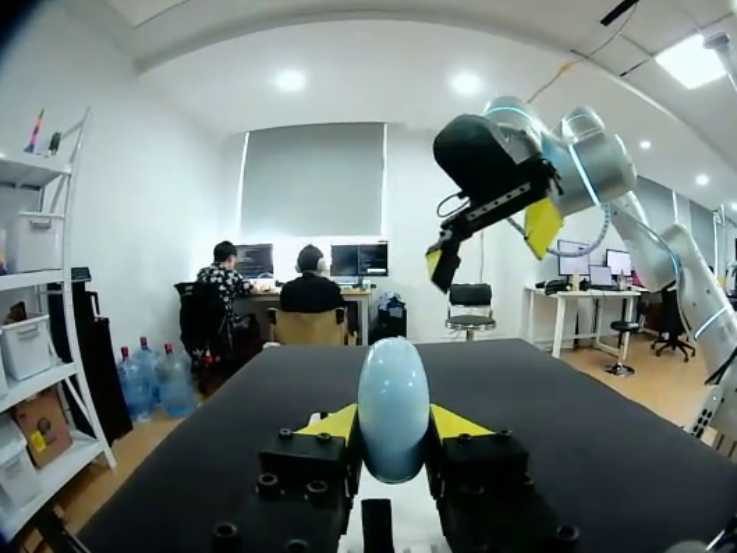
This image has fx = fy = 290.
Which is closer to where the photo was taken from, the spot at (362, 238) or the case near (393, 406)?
the case near (393, 406)
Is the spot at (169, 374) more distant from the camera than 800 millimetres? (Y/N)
Y
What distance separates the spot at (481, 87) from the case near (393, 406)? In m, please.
2.760 metres
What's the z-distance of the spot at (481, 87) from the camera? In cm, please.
203.5 centimetres
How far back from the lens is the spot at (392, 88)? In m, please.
2.227 metres
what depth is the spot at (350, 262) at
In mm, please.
2788 millimetres
